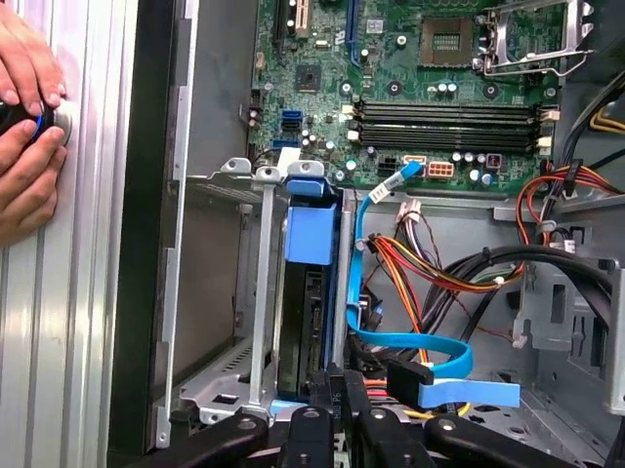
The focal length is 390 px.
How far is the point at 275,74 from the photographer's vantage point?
0.33 meters

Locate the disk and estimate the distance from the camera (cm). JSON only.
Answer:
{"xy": [295, 331], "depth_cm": 18.5}

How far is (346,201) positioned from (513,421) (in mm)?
172

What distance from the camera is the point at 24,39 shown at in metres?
0.35

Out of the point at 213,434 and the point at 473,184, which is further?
the point at 473,184

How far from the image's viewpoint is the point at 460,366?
0.15 metres

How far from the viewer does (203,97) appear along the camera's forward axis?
0.822ft

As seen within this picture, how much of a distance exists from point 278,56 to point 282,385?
26.2 cm

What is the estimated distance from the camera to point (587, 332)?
0.29m

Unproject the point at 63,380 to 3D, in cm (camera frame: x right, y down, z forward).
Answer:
(-24.6, 14.0, 37.8)

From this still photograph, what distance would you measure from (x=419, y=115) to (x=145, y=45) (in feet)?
0.68

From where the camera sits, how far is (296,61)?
0.32 meters

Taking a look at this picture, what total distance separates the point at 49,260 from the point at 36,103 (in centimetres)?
14.9

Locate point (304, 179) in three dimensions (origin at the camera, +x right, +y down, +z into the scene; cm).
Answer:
(-0.4, -2.8, 18.1)

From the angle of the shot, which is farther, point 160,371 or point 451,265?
point 451,265

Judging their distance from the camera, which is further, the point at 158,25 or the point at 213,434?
the point at 158,25

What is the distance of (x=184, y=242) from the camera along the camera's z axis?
0.763 feet

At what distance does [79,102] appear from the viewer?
37.5cm
